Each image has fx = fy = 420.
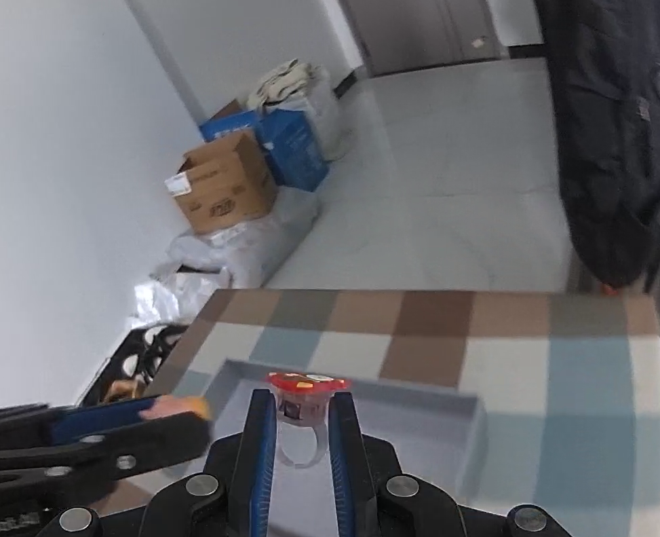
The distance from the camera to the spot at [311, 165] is 1.48m.
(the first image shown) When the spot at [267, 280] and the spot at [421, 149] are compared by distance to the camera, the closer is the spot at [267, 280].
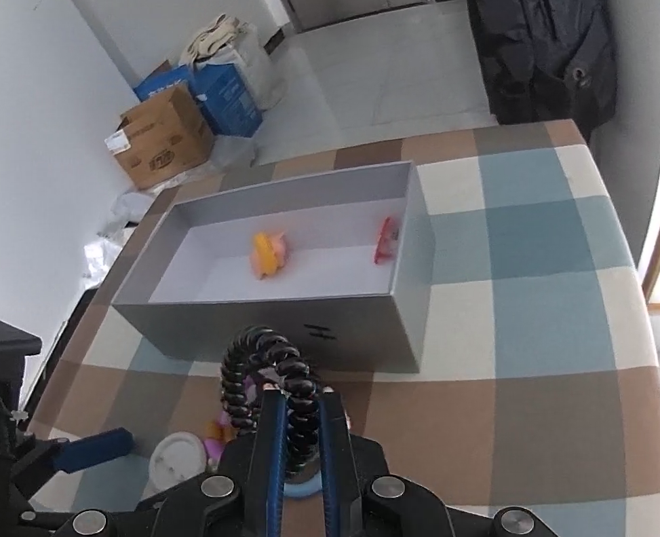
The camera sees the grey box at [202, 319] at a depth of 0.22m.
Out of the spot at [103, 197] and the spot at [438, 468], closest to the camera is the spot at [438, 468].
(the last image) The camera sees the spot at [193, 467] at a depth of 0.21m.
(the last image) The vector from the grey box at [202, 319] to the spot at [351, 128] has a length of 1.17m.
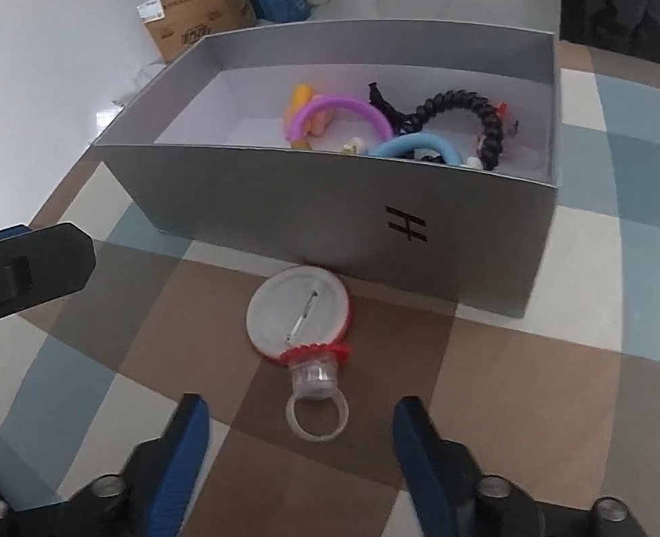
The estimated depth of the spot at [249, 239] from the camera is 0.17m.
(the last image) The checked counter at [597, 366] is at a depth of 0.12m.
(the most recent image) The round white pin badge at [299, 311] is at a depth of 0.16m.
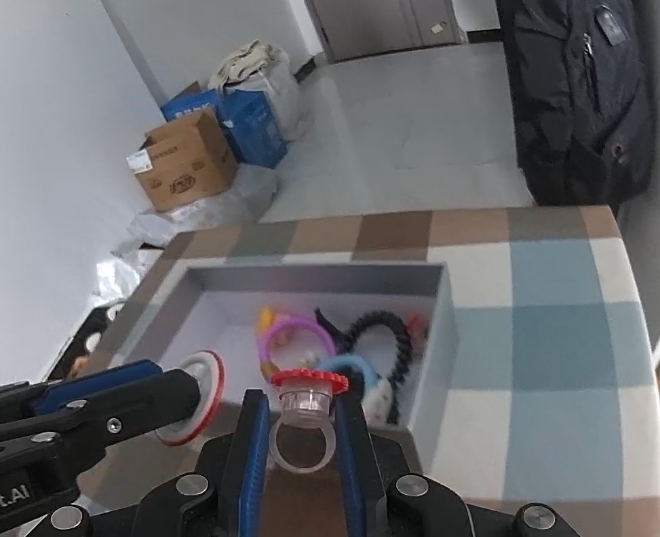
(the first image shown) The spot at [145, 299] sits 1.13m from the camera.
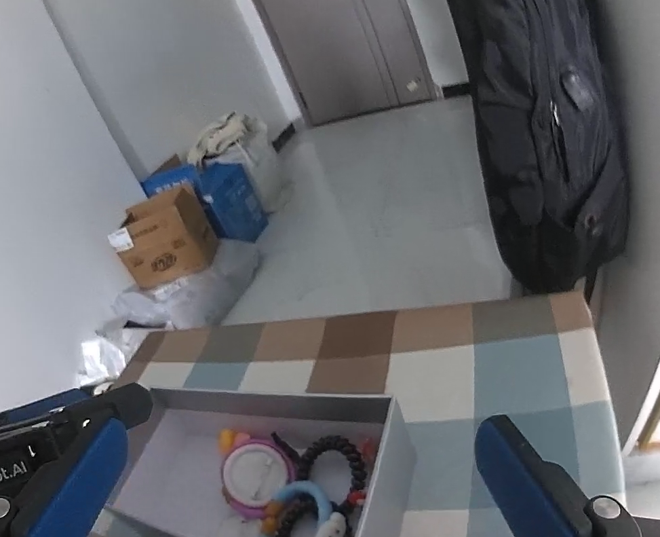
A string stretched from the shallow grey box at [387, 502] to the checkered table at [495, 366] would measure 0.13m.
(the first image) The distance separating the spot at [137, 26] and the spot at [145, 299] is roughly 0.89m.
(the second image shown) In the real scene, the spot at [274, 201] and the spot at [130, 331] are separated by 0.16m, point to point.
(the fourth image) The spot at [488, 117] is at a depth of 1.35m.
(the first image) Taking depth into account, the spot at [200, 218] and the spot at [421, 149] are 0.82m apart.
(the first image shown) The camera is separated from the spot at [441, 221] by 1.14m.
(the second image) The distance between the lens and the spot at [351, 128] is 1.28m.
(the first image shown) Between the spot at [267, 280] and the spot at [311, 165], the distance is 0.51m.
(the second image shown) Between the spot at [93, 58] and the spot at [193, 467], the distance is 1.39m.
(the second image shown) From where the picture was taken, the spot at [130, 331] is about 0.31m away.
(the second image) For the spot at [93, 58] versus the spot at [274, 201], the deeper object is the spot at [93, 58].
